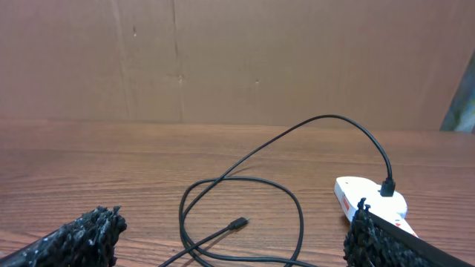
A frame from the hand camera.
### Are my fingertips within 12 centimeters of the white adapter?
No.

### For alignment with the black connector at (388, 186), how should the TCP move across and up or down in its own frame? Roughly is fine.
Shift 18 centimeters right and 11 centimeters down.

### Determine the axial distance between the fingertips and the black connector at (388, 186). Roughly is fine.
About 17 centimeters, forward only.

